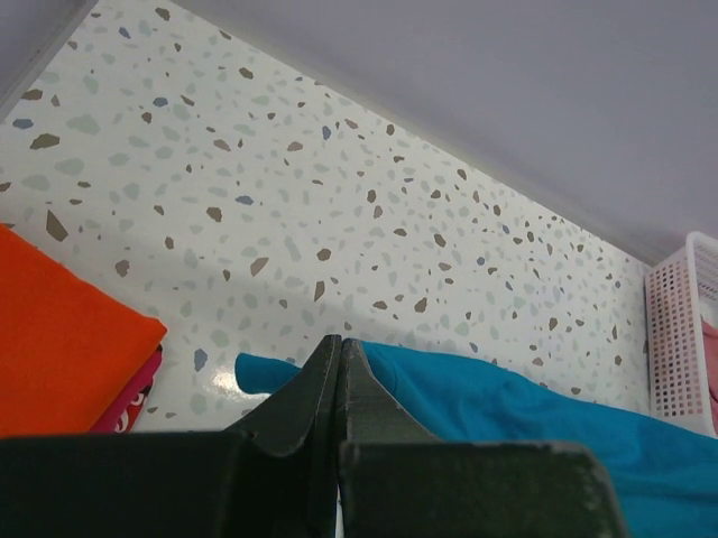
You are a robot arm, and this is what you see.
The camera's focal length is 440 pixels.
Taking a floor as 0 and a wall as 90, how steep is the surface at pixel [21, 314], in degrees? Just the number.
10
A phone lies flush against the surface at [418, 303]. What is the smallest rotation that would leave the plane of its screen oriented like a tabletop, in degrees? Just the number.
0
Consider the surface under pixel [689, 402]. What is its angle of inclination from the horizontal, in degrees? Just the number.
69
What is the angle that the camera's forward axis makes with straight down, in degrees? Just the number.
31
